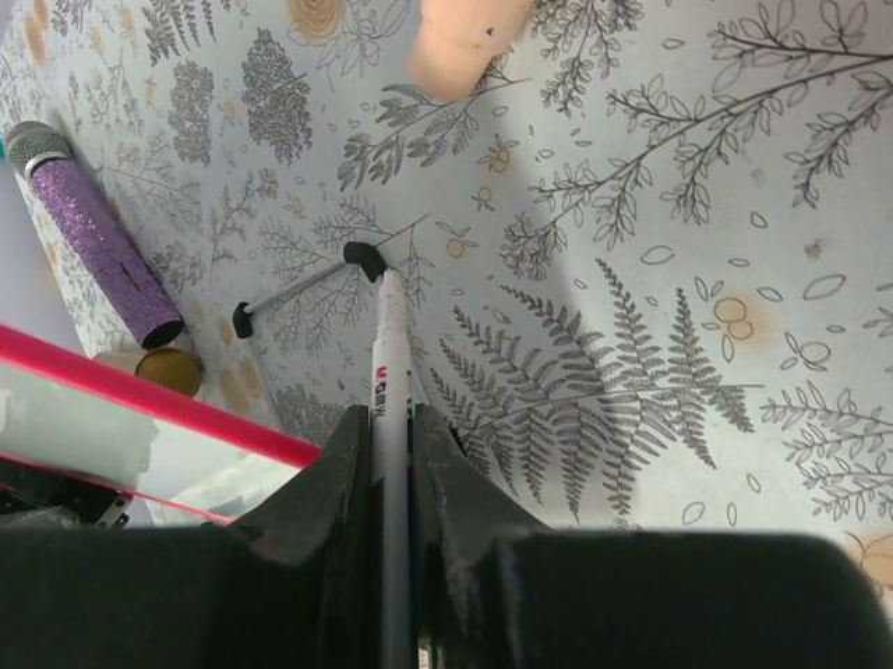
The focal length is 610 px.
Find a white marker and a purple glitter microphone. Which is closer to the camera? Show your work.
White marker: pixel (392, 344), depth: about 15.0 cm
Purple glitter microphone: pixel (35, 145), depth: about 50.2 cm
Depths: 15.0 < 50.2
Answer: white marker
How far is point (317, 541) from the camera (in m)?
0.066
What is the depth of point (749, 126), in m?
0.159
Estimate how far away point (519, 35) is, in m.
0.197
